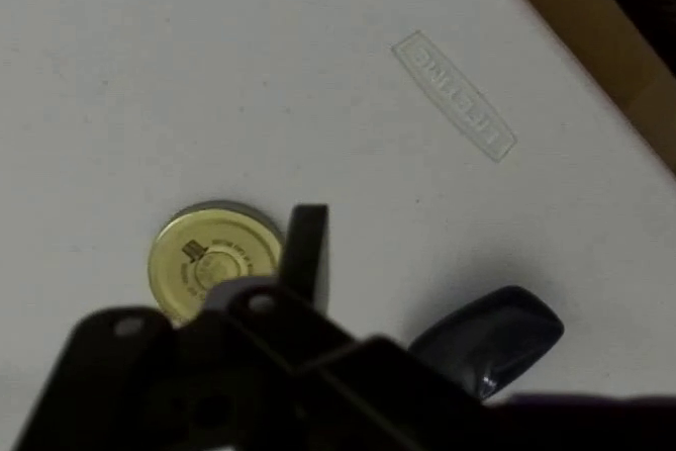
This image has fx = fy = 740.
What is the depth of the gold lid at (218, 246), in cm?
36.4
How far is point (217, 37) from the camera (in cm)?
33.8
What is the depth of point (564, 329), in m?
0.407
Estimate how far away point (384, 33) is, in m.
0.346
